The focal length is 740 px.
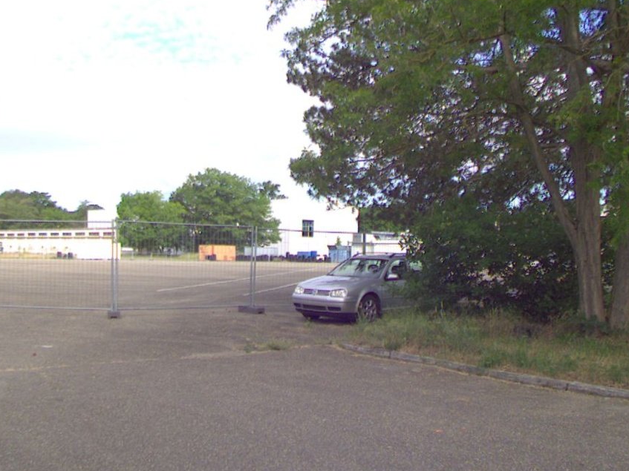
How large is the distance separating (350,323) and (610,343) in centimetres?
550

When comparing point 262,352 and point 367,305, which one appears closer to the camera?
point 262,352

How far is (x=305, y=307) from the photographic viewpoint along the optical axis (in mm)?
15464

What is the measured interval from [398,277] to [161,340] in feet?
15.3

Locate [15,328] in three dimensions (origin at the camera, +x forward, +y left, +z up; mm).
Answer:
(12414, 5212, -1574)

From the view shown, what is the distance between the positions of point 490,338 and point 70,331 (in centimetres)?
685

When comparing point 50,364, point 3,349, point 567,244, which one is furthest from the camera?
point 567,244

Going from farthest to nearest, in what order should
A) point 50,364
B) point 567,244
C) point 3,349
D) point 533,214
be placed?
point 533,214
point 567,244
point 3,349
point 50,364

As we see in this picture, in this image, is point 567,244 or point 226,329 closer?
point 567,244

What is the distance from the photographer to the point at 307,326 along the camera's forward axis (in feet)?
47.2

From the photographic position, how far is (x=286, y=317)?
16.1 meters

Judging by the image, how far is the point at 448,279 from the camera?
14345 mm

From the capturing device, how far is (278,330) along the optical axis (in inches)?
543

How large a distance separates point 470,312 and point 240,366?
4933 millimetres

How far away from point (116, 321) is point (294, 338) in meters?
3.69

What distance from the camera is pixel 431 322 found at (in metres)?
12.1

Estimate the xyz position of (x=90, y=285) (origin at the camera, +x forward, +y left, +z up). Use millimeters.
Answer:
(26200, 8144, -1731)

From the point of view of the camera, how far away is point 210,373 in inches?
341

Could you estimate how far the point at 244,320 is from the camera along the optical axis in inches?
595

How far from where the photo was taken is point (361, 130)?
39.9ft

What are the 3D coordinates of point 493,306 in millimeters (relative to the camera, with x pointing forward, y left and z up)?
(12966, -3043, -1179)

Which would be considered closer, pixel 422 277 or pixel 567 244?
pixel 567 244

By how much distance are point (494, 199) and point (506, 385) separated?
4875 mm
